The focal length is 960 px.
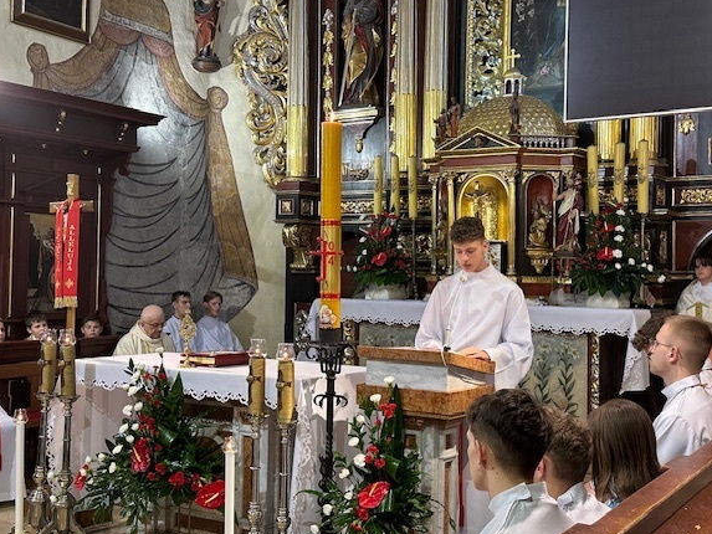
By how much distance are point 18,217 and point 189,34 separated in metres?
3.54

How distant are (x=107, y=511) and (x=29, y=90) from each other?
4.75 m

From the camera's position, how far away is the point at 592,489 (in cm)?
363

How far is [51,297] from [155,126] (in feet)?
8.12

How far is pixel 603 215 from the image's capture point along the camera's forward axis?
28.0 ft

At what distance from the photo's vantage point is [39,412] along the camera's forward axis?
8.12m

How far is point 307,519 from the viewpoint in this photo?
5.12m

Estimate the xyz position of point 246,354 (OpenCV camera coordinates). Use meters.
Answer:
(-0.67, 0.54, 5.86)

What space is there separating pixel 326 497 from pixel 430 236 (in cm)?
598

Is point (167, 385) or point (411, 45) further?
point (411, 45)

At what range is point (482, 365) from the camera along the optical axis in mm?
4812

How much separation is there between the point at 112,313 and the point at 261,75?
356 cm

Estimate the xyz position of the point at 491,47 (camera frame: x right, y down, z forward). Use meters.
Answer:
(1.48, -2.40, 10.50)

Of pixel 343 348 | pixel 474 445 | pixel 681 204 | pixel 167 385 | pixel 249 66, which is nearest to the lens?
pixel 474 445

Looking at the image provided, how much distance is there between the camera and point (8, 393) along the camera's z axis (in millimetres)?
8219

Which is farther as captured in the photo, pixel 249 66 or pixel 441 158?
pixel 249 66

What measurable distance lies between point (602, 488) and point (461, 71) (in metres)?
7.95

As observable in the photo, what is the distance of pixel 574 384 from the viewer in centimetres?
844

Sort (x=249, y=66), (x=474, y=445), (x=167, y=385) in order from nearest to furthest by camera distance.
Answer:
(x=474, y=445)
(x=167, y=385)
(x=249, y=66)

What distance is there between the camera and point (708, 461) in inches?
113

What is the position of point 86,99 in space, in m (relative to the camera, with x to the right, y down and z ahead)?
(-2.61, -1.62, 9.28)

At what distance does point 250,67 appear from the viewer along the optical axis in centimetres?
1171
